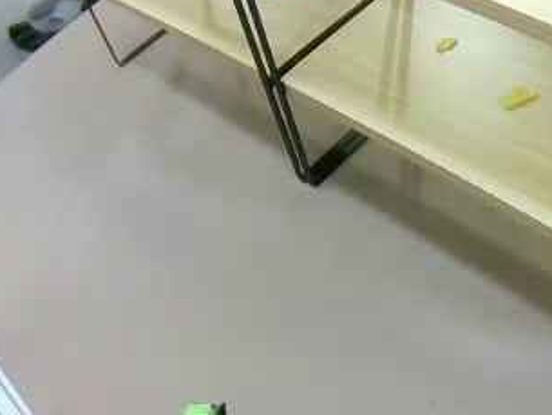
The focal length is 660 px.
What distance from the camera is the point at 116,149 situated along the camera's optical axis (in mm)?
860

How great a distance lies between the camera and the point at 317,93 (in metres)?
0.59

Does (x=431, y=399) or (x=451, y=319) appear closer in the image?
(x=431, y=399)

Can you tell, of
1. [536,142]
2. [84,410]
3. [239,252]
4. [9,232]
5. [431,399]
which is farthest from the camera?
[9,232]

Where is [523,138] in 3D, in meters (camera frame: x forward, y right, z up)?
(0.502, 0.200, 0.058)

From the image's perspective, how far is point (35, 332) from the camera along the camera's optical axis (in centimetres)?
72.0

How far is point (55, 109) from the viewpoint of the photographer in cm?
95.4

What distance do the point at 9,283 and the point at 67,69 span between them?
0.39 metres

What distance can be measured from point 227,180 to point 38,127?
35.5 centimetres

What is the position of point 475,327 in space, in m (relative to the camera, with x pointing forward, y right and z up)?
(0.584, 0.186, -0.112)

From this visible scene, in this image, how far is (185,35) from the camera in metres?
0.70

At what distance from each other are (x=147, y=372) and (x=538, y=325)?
0.39m

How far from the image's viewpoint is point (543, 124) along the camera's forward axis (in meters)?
0.51

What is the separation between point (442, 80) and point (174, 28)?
1.032 feet

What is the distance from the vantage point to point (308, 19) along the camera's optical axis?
65.9cm

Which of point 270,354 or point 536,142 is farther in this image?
point 270,354

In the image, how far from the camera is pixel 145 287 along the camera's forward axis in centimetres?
71.5

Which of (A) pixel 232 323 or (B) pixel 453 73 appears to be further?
(A) pixel 232 323

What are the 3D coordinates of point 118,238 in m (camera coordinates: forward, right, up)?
(0.767, -0.189, -0.035)

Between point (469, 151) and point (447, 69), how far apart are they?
101mm

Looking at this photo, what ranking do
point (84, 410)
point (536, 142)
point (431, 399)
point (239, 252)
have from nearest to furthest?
point (536, 142) → point (431, 399) → point (84, 410) → point (239, 252)

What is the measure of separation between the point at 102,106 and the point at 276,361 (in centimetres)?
49.4

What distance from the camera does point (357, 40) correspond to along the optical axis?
2.043ft
